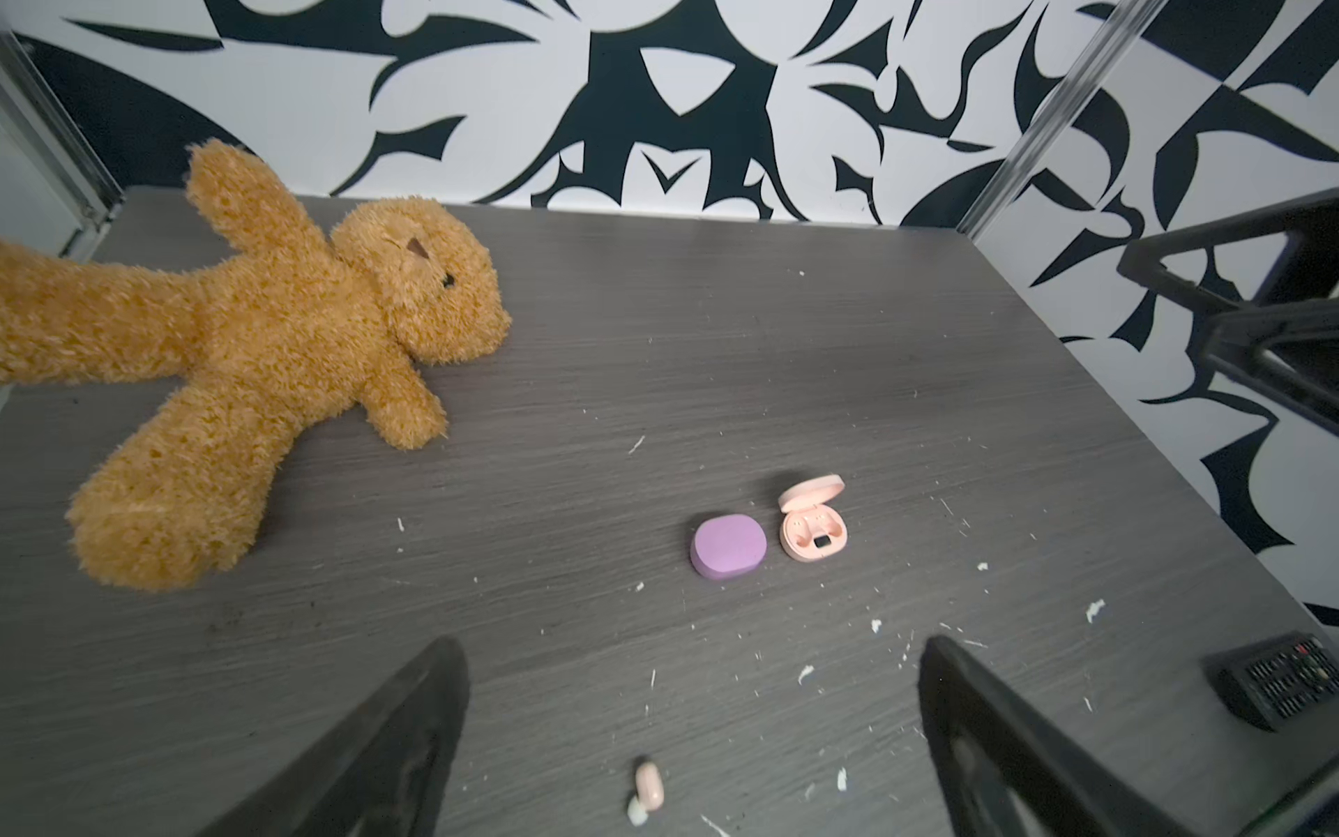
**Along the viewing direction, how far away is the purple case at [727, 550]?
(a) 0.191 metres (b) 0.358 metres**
b

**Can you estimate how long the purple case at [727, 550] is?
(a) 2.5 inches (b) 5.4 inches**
a

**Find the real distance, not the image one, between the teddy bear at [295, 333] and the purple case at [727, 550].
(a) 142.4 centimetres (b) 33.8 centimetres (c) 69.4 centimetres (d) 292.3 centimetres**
b

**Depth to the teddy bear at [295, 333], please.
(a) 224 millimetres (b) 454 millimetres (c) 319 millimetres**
c

